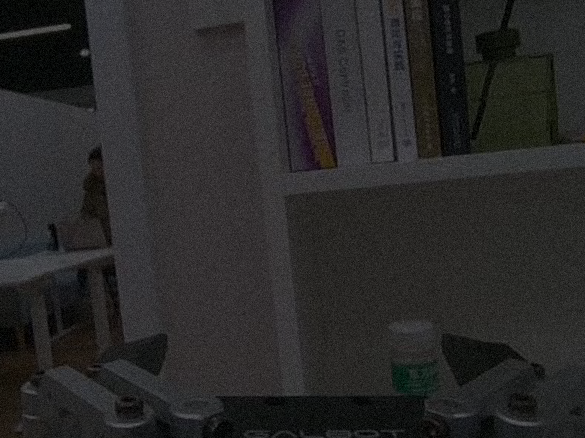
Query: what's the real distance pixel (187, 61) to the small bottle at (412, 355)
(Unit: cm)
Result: 45.5 cm.
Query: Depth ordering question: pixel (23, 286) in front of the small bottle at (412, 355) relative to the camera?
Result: No.
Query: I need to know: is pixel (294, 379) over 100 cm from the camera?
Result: No.
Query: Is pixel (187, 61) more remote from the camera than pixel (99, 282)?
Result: No.
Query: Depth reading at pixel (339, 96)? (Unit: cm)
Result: 52.8 cm.
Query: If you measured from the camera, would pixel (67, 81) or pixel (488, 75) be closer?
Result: Pixel (488, 75).
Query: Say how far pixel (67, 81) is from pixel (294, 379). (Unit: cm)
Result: 681.1 cm.
